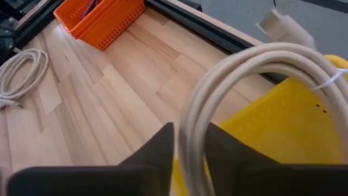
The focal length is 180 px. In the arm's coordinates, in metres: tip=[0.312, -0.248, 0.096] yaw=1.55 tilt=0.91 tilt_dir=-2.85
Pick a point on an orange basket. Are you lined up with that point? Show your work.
Orange basket: at (101, 19)
Where the gripper would land, going straight down: (189, 129)
Offset right in the picture ≈ -0.164 m
Offset up in the picture ≈ 0.231 m
Picture right, in the arm's axes = (cos(yaw), sin(yaw)) = (cos(1.55), sin(1.55)) = (0.021, 1.000)
Picture up, in the arm's axes = (-sin(yaw), cos(yaw)) = (-1.000, 0.021)
Move = offset right × picture right + offset up × picture up = -0.164 × (0.021, 1.000) + 0.231 × (-1.000, 0.021) = (-0.234, -0.159) m
Target = tip + move = (0.312, -0.248) + (-0.234, -0.159) = (0.078, -0.407) m
Distance to move = √((-0.234)² + (-0.159)²) = 0.283 m
Lined up (within 0.02 m)? 0.283 ≥ 0.02, so no
